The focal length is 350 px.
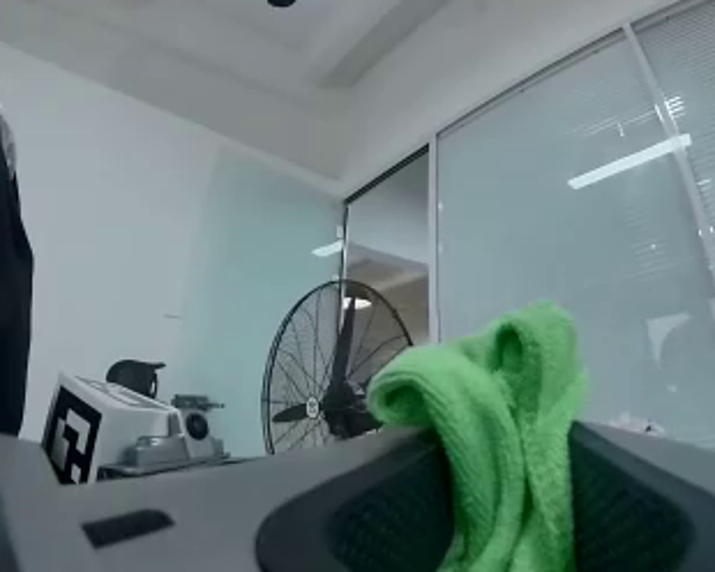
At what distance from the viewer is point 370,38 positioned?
85.85 inches

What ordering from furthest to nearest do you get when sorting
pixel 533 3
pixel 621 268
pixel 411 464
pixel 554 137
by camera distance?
pixel 533 3, pixel 554 137, pixel 621 268, pixel 411 464

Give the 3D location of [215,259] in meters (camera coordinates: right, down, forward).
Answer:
(-0.724, -0.123, 1.892)

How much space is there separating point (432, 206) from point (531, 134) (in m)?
0.552

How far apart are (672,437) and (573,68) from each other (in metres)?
1.349

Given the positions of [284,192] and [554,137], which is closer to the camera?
[554,137]

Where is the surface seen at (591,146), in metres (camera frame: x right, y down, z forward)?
(0.738, -0.475, 0.905)

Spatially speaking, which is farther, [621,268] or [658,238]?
[621,268]

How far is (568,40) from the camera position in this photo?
100.2 cm

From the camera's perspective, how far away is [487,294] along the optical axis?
121.4 cm

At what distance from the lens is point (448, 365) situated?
97mm

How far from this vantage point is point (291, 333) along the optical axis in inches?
50.20

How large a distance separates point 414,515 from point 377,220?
203.3 centimetres

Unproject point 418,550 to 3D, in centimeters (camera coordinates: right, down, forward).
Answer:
(1.1, 7.6, 9.1)

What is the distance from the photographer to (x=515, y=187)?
3.817 feet

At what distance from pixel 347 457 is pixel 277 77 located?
2.751 m

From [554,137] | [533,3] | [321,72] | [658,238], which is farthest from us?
[321,72]

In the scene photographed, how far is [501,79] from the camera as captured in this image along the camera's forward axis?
128.6 cm

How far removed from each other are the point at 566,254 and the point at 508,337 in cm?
104.8

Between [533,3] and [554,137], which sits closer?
[554,137]

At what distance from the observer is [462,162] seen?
143.2 centimetres

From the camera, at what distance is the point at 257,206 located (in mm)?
2062

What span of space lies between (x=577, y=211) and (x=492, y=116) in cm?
65.3
